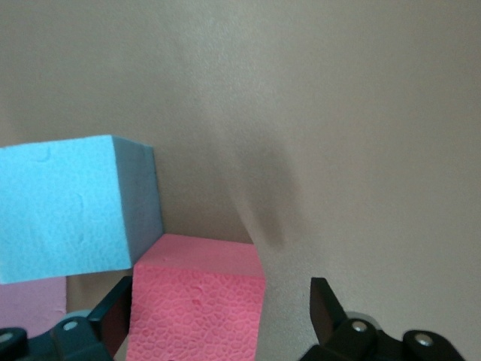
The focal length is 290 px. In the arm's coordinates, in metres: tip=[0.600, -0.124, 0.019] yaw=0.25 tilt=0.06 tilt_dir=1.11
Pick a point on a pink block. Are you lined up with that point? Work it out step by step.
Pink block: at (199, 287)
Spot straight below the gripper: (224, 293)
Error right in the picture ≈ -0.010 m
Error up in the picture ≈ 0.017 m
Picture right, in the arm's axes = (cos(yaw), sin(yaw)) = (cos(0.25), sin(0.25)) = (0.969, 0.247)
Picture up, in the arm's axes = (-sin(yaw), cos(yaw)) = (-0.247, 0.969)
Move = error right × picture right + error up × picture up = -0.010 × (0.969, 0.247) + 0.017 × (-0.247, 0.969) = (-0.014, 0.014) m
New position = tip + move = (0.600, -0.124) + (-0.014, 0.014) = (0.586, -0.110) m
Length of the move = √((-0.014)² + 0.014²) = 0.01980 m
Lined up (within 0.02 m)? 0.01980 < 0.02, so yes
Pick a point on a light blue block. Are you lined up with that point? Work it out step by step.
Light blue block: at (80, 204)
Spot straight below the gripper: (224, 293)
Error right in the picture ≈ -0.061 m
Error up in the picture ≈ 0.055 m
Picture right, in the arm's axes = (cos(yaw), sin(yaw)) = (cos(0.25), sin(0.25)) = (0.969, 0.247)
Picture up, in the arm's axes = (-sin(yaw), cos(yaw)) = (-0.247, 0.969)
Move = error right × picture right + error up × picture up = -0.061 × (0.969, 0.247) + 0.055 × (-0.247, 0.969) = (-0.073, 0.038) m
New position = tip + move = (0.600, -0.124) + (-0.073, 0.038) = (0.527, -0.086) m
Length of the move = √((-0.073)² + 0.038²) = 0.082 m
Lined up (within 0.02 m)? 0.082 ≥ 0.02, so no
